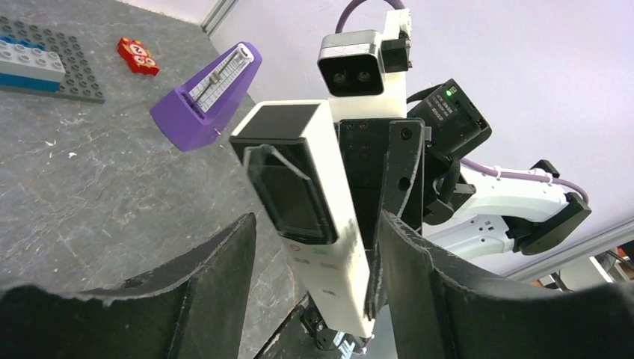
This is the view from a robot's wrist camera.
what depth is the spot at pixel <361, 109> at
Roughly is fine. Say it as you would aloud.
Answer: twenty-five centimetres
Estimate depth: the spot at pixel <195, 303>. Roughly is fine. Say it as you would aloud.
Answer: seven centimetres
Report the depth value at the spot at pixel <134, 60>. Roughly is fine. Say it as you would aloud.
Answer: fifty-seven centimetres
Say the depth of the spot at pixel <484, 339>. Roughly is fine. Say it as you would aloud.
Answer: six centimetres
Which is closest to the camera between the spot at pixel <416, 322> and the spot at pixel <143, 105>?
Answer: the spot at pixel <416, 322>
